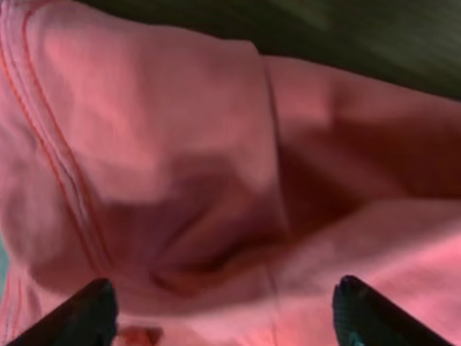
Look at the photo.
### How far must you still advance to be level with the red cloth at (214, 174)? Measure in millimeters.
48 mm

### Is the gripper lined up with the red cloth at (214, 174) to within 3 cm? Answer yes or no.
Yes

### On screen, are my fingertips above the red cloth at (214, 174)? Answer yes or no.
No

